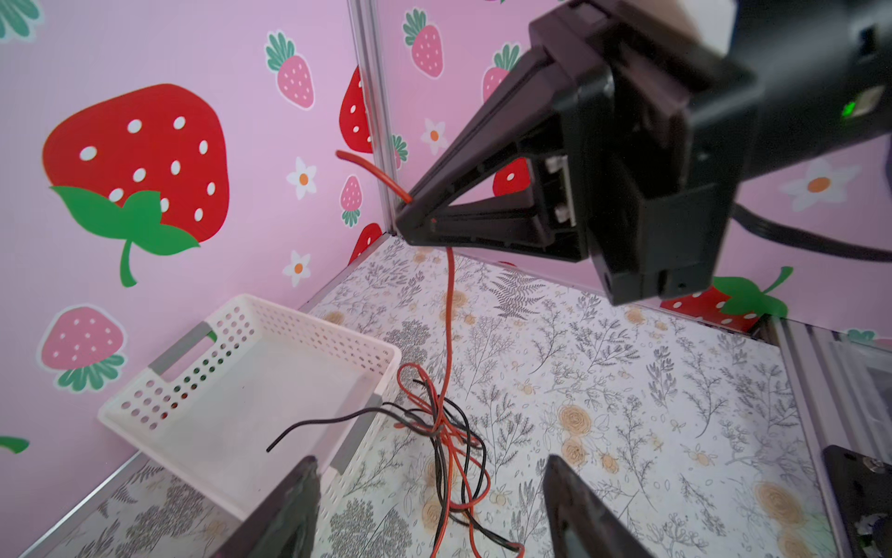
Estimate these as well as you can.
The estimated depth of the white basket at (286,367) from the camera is 47.9 cm.
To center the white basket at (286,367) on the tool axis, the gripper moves 22.1 cm to the left and 22.2 cm down.
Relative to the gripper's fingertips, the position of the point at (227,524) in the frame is lower.
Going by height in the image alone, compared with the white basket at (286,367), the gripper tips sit lower.
